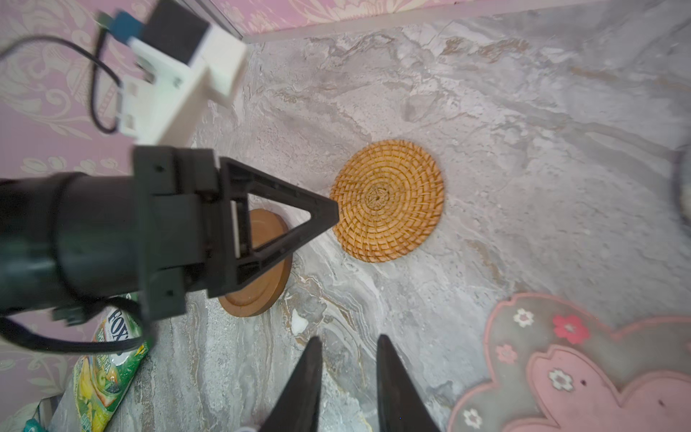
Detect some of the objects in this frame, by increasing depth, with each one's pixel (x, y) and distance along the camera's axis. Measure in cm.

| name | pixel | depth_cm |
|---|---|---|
| pink flower-shaped mat | [553, 366] | 13.8 |
| round woven rattan coaster | [389, 195] | 21.6 |
| green Fox's candy bag | [100, 382] | 31.6 |

